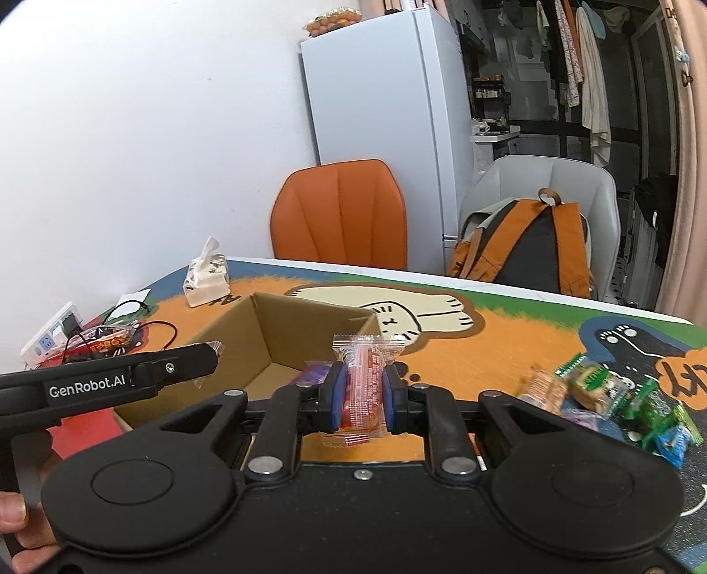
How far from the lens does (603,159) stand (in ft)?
5.848

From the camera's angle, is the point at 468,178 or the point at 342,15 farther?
the point at 468,178

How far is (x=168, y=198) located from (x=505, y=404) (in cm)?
94.7

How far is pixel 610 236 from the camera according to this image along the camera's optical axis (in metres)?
0.583

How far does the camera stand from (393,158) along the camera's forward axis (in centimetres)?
107.8

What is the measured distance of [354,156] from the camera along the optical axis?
1143mm

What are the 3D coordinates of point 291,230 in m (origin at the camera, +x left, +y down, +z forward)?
(0.245, -0.210, 1.110)

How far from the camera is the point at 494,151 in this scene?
5.375ft

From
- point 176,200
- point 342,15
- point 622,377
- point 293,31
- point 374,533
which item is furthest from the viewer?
point 293,31

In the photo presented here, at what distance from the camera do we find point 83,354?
0.422m

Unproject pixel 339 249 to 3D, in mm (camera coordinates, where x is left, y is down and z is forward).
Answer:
(82, -148, 1162)

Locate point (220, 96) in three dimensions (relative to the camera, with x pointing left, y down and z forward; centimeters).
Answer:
(44.3, -60.7, 83.4)

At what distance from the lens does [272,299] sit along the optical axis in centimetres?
33.3

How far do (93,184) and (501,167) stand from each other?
1.091m

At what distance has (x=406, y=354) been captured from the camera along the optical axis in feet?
1.254

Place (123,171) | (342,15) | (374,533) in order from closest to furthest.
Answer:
(374,533)
(123,171)
(342,15)

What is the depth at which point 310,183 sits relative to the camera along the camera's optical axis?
44.15 inches

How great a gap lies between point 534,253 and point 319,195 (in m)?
0.746

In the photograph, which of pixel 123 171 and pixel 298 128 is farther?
pixel 298 128

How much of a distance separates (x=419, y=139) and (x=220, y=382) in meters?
0.976

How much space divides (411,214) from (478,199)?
1.063 ft

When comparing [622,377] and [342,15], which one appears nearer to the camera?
[622,377]

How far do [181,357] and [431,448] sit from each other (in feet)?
0.420
